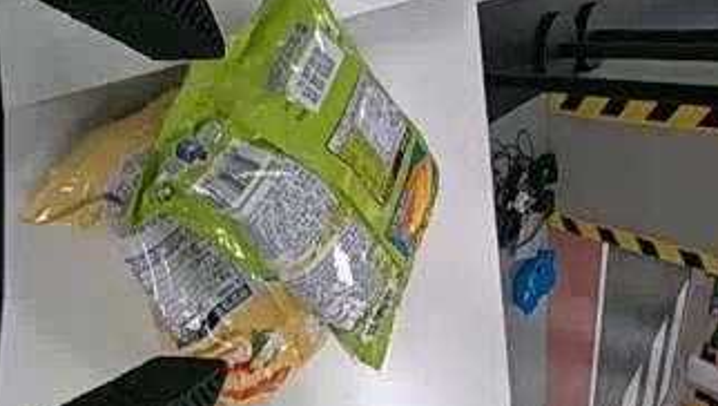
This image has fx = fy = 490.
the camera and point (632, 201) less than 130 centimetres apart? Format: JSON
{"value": false}
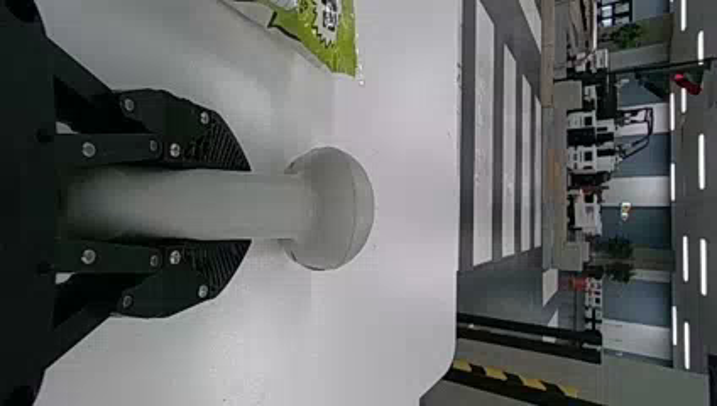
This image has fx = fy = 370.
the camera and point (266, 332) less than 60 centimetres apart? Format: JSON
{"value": true}
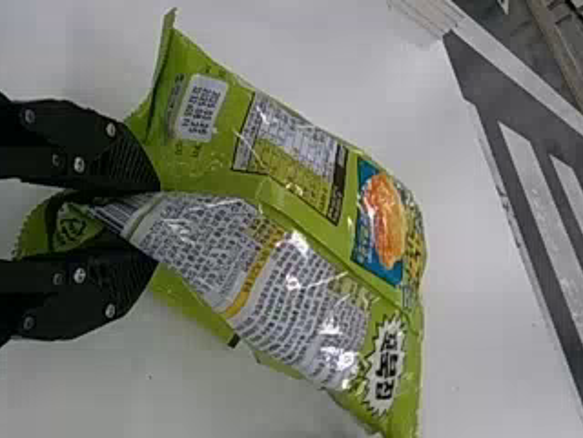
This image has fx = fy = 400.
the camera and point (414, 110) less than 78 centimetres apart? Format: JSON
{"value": true}
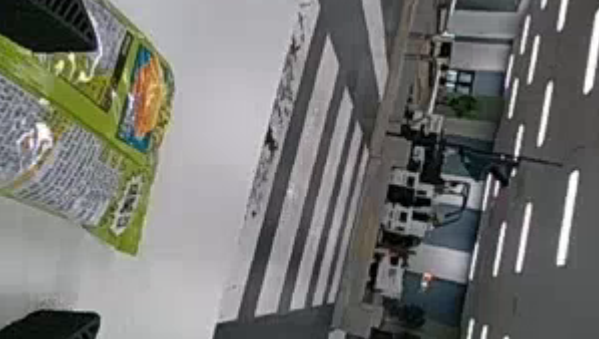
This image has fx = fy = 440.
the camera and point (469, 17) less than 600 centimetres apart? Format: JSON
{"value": false}
